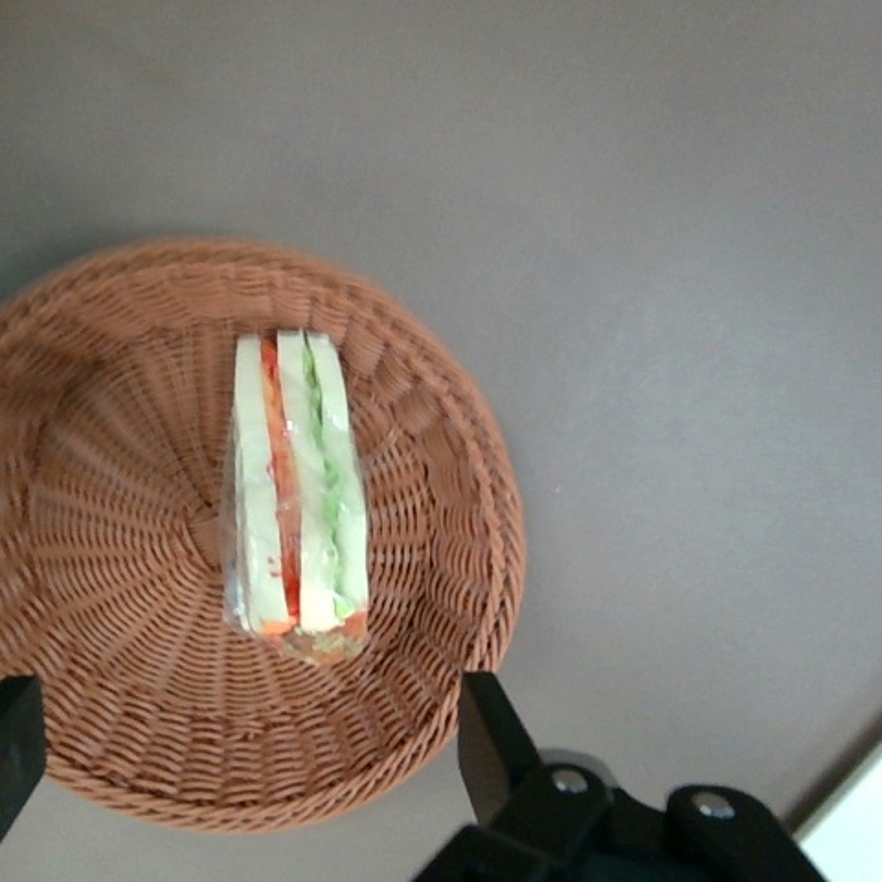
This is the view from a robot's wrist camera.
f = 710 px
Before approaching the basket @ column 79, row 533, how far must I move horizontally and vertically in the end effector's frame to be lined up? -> Left 5.0 inches, down 1.1 inches.
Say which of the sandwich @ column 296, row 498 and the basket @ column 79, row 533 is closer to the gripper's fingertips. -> The sandwich.
